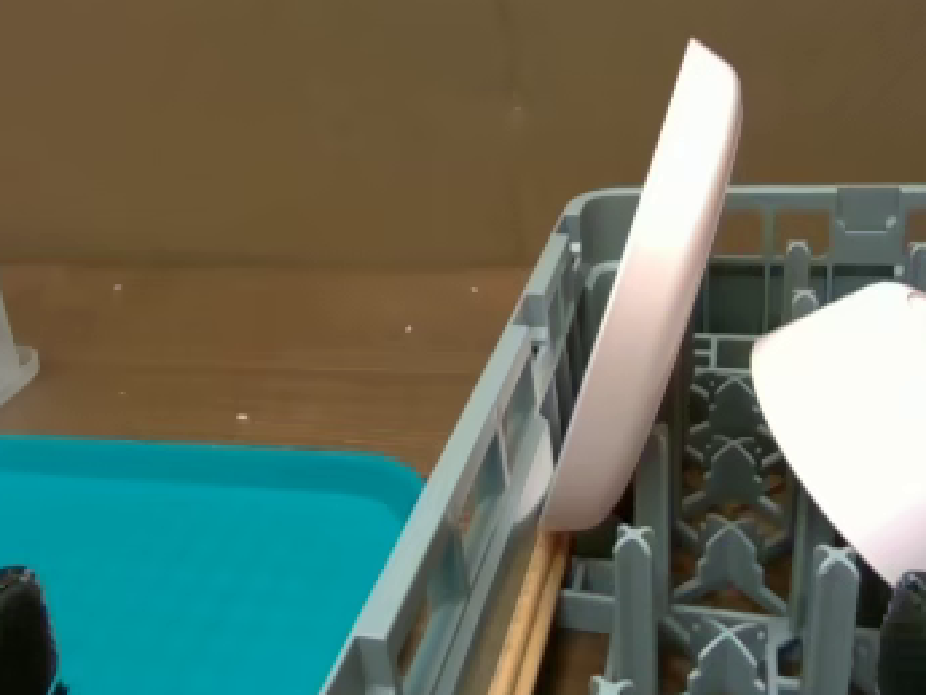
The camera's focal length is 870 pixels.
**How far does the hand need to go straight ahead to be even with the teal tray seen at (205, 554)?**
The teal tray seen at (205, 554) is 23.5 cm ahead.

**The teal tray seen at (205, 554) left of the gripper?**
Yes

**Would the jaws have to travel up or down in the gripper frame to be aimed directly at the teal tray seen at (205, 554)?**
For pointing at the teal tray seen at (205, 554), the required vertical shift in the gripper's frame is down.

